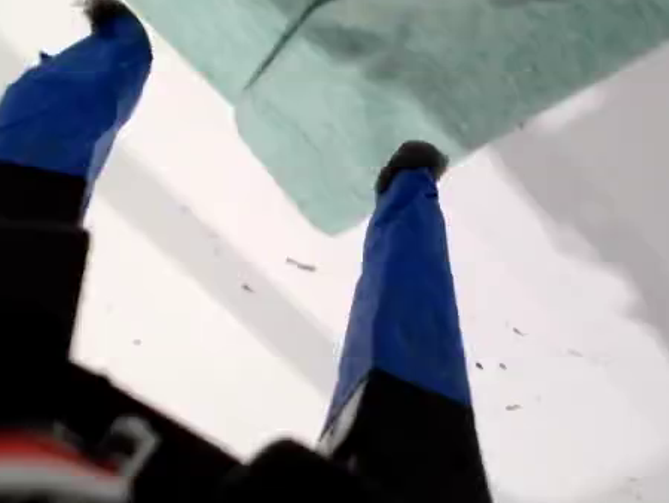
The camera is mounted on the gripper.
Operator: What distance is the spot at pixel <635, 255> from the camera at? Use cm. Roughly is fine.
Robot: 20 centimetres.
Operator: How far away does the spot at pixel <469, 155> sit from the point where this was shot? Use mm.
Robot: 201 millimetres.
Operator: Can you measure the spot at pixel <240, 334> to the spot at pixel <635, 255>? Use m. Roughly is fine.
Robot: 0.17 metres.
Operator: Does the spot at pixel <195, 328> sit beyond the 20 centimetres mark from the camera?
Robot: Yes.
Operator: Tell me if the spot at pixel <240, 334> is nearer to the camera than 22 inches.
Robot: Yes.
